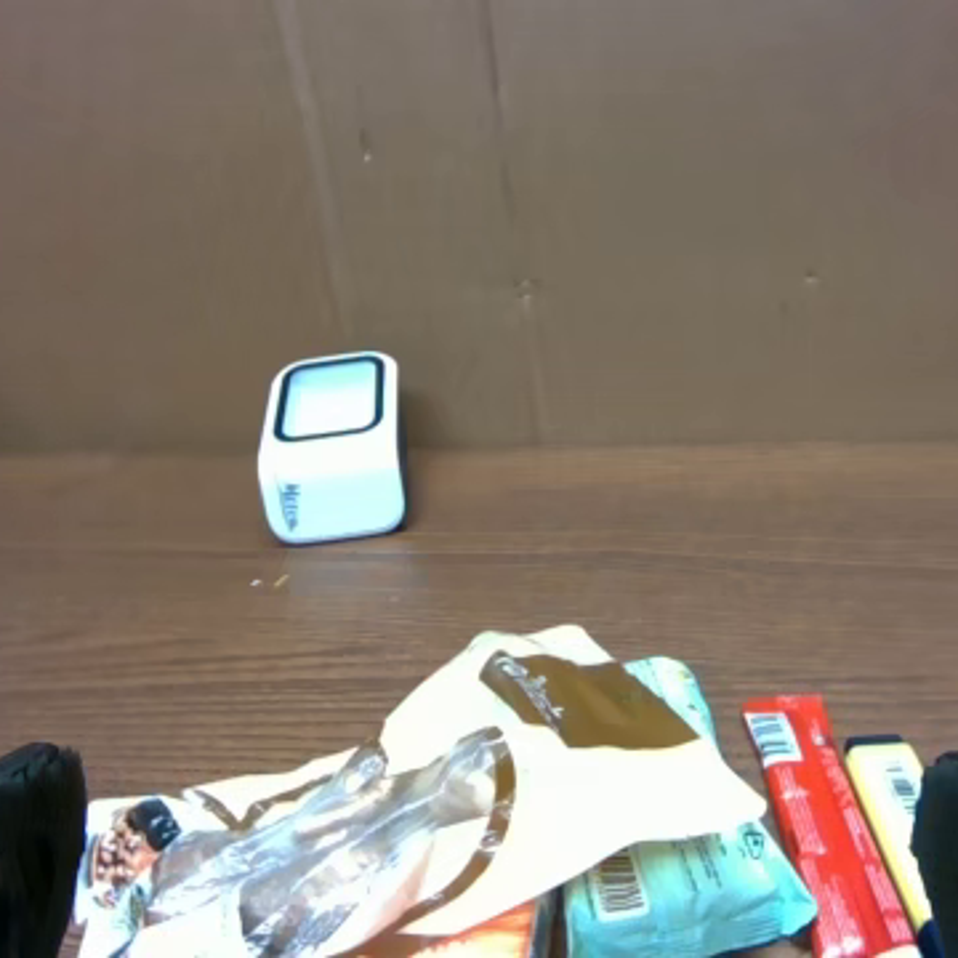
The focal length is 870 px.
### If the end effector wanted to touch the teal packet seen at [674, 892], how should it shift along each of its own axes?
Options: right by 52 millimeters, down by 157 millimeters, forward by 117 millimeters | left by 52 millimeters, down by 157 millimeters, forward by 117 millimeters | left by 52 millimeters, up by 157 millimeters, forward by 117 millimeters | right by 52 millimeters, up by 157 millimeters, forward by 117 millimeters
right by 52 millimeters, down by 157 millimeters, forward by 117 millimeters

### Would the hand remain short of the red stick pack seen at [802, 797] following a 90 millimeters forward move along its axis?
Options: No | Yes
Yes

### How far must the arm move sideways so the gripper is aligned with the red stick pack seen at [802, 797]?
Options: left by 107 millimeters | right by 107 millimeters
right by 107 millimeters

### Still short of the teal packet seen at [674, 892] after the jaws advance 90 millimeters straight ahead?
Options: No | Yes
Yes

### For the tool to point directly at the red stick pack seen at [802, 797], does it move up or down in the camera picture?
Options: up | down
down

